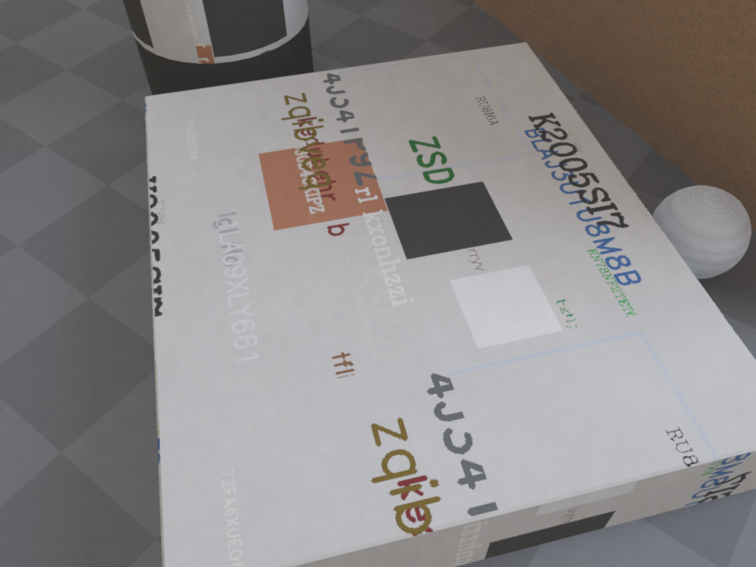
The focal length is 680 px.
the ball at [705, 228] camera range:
254 mm
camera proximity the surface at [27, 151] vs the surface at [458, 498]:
the surface at [458, 498]
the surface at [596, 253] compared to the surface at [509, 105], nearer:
the surface at [596, 253]
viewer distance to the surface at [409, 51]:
393 mm
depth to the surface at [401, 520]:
179 mm
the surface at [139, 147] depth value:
338 mm
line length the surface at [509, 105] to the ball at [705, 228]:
97 mm
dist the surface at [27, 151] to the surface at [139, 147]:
55 mm
